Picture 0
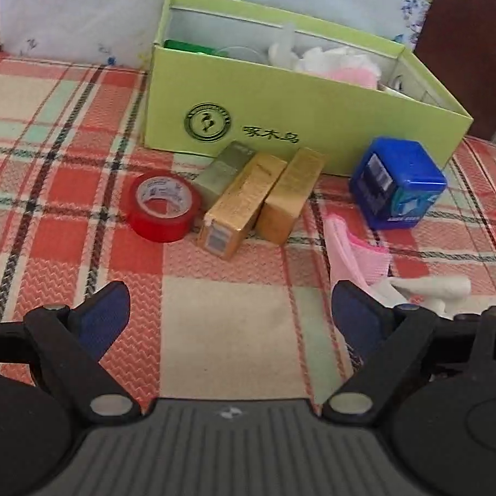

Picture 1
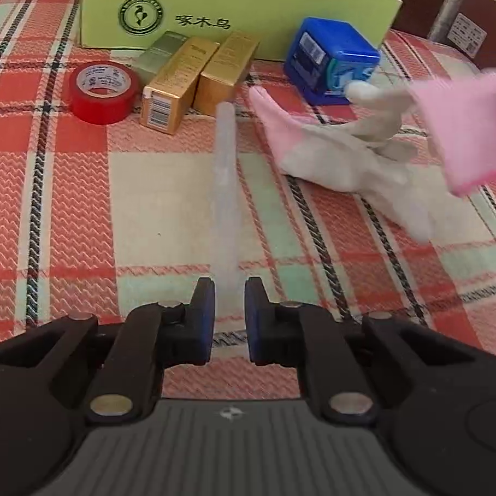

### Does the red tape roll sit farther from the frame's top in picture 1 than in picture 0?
No.

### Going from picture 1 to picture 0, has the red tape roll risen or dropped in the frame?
Dropped.

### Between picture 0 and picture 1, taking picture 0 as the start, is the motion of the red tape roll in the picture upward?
Yes.

